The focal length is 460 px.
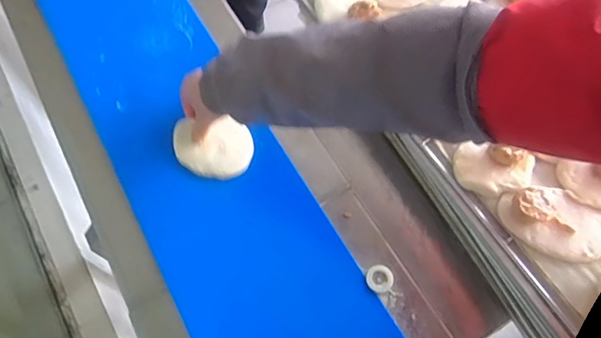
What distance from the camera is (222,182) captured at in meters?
0.576

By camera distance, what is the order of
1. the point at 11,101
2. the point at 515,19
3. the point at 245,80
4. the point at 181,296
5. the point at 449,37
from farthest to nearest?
the point at 11,101
the point at 181,296
the point at 245,80
the point at 449,37
the point at 515,19

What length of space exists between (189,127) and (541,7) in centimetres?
41.2

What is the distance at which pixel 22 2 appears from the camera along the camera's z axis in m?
0.719

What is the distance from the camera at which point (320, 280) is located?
54.0 centimetres

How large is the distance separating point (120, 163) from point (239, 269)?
0.671ft

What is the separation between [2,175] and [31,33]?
0.459 meters

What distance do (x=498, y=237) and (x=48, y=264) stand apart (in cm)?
87.4

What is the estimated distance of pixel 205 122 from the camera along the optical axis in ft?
1.884

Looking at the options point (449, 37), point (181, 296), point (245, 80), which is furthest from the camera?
point (181, 296)

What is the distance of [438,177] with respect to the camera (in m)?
0.566

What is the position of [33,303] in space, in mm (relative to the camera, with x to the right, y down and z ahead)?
(-575, 289, 983)

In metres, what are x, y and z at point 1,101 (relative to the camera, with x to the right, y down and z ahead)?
(-0.722, -0.164, 1.093)

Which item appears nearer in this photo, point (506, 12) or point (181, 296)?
point (506, 12)

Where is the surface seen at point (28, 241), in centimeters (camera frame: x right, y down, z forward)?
(-59.5, 15.7, 99.7)

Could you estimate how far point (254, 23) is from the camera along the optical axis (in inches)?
65.95

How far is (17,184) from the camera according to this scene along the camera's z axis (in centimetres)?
102.9

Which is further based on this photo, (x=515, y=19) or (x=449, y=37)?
(x=449, y=37)

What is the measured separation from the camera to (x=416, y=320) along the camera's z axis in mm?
524

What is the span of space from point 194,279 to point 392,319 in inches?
8.99

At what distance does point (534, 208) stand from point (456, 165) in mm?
96

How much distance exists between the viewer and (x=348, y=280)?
540 mm
